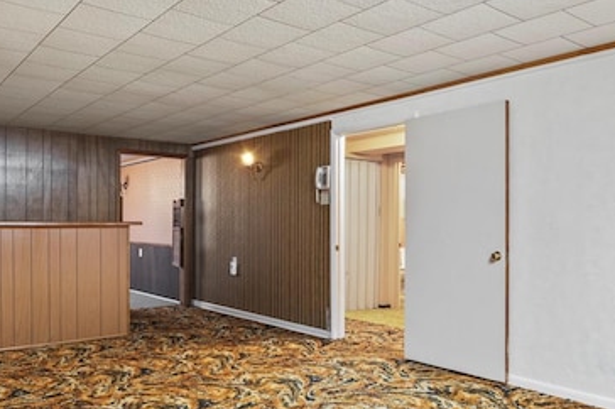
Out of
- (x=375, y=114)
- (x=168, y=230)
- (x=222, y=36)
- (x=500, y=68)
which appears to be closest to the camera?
(x=222, y=36)

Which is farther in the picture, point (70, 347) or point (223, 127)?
point (223, 127)

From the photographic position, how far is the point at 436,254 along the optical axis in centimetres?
472

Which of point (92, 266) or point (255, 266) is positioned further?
point (255, 266)

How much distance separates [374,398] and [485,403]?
703 millimetres

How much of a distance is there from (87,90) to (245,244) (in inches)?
110

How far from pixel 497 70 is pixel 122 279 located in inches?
153

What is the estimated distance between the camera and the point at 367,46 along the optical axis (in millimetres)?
3770

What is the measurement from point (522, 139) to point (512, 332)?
4.52ft

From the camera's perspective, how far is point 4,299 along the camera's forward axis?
4903 millimetres

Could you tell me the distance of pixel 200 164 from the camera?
25.8 feet

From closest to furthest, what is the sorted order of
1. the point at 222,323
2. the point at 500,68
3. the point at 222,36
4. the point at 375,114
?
the point at 222,36, the point at 500,68, the point at 375,114, the point at 222,323

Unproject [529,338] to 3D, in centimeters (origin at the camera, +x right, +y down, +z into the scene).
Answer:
(155, 95, 415)

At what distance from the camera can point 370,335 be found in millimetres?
5968

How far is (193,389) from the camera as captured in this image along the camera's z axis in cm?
382

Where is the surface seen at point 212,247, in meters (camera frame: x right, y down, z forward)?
(-1.27, 0.57, 7.52)

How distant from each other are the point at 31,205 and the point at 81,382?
3.44m

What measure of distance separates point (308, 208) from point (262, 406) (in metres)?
2.86

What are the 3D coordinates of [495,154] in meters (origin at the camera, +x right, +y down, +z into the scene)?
(1.36, -0.36, 4.35)

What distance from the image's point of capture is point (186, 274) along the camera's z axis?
25.6ft

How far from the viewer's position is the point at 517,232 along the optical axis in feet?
13.9

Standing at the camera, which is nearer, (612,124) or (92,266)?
(612,124)

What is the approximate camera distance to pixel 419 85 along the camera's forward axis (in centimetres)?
481
